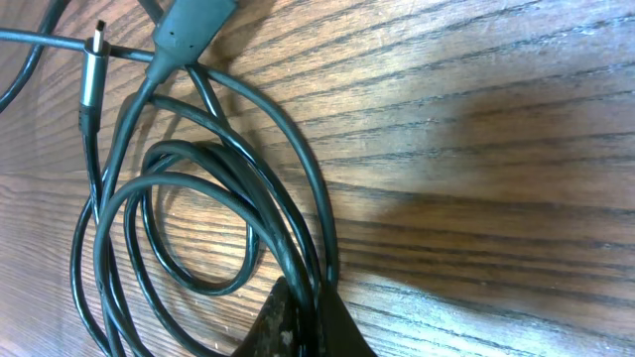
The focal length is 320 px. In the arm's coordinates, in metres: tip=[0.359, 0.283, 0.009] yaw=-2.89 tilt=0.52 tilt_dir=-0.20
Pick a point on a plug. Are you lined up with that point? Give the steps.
Plug: pixel (192, 20)
Spot straight below the gripper: (333, 273)
Gap right in the image: about -0.040 m
Gap up in the image: about 0.080 m
Image right, in the arm's axes = (cos(yaw), sin(yaw)) = (cos(-2.89), sin(-2.89)) = (-0.969, -0.249)
Image up, in the arm's axes = (-sin(yaw), cos(yaw)) = (0.249, -0.969)
Move = gap right * image right + gap up * image up = -0.040 * (-0.969, -0.249) + 0.080 * (0.249, -0.969) = (0.059, -0.068) m
Goal = tip + move = (0.359, 0.283) + (0.059, -0.068) = (0.418, 0.215) m
Distance to move = sqrt(0.059^2 + (-0.068)^2) = 0.090 m
Lined up (within 0.02 m)? 0.090 >= 0.02, so no
